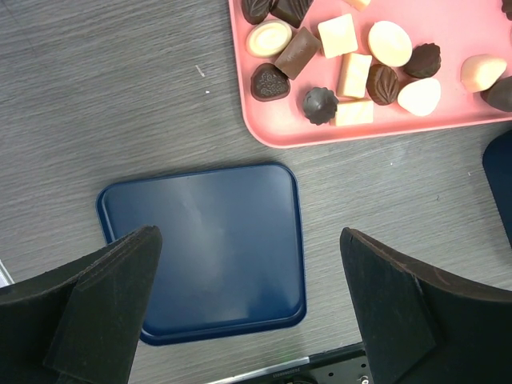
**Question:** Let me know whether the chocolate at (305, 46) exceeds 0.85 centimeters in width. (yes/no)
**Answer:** Yes.

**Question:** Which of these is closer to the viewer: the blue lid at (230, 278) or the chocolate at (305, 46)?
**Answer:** The chocolate.

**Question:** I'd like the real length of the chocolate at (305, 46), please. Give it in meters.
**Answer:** About 0.034 meters.

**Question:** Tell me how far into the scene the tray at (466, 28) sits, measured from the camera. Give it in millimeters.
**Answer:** About 263 millimeters.

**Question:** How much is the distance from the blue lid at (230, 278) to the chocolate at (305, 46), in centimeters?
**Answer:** About 23.0 centimeters.

